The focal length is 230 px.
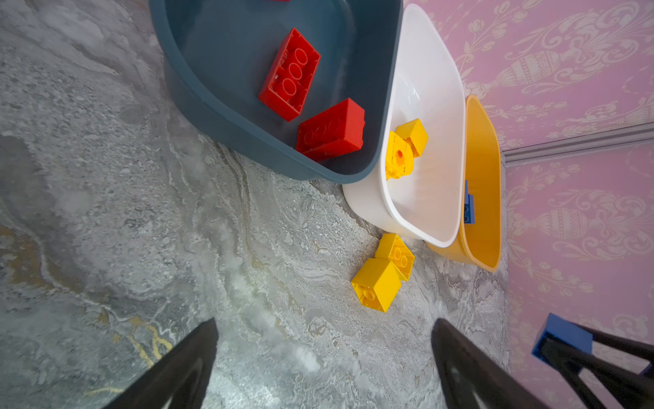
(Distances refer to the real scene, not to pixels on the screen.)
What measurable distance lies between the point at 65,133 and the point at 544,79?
733mm

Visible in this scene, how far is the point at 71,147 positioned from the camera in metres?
0.124

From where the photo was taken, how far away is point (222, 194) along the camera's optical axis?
0.565ft

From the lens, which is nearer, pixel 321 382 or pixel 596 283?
pixel 321 382

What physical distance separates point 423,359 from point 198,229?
1.121ft

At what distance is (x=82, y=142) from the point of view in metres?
0.127

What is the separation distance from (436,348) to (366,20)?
0.300 metres

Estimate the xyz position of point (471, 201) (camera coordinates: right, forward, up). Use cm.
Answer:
(25.6, 39.9, -0.1)

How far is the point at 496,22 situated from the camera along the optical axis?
0.403 meters

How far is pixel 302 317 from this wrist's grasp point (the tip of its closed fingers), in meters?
0.124

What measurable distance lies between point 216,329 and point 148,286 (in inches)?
3.04

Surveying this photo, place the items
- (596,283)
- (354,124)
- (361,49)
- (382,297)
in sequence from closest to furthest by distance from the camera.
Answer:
(354,124)
(382,297)
(361,49)
(596,283)

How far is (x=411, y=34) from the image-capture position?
0.287m

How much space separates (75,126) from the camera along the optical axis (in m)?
0.126

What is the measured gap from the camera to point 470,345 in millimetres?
76

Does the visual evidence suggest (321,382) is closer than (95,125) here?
No

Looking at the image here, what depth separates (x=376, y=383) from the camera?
261mm

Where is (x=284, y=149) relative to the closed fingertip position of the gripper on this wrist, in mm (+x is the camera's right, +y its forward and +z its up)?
(-22, 38, 78)

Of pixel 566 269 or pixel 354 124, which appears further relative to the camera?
pixel 566 269

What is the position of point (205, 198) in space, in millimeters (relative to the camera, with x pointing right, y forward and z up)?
(-85, 164, 1)

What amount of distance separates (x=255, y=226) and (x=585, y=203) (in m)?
0.839

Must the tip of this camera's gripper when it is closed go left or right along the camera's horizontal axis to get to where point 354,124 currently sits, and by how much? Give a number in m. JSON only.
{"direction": "right", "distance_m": 0.023}

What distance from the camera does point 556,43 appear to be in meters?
0.415

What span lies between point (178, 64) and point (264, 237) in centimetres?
12.3

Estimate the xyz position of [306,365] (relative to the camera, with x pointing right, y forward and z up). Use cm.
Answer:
(-1.6, 20.5, -13.8)

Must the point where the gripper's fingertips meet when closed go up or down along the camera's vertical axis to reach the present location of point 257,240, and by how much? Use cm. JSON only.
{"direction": "up", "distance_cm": 2.1}

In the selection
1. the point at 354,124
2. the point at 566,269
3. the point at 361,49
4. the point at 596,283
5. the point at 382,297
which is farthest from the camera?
the point at 566,269
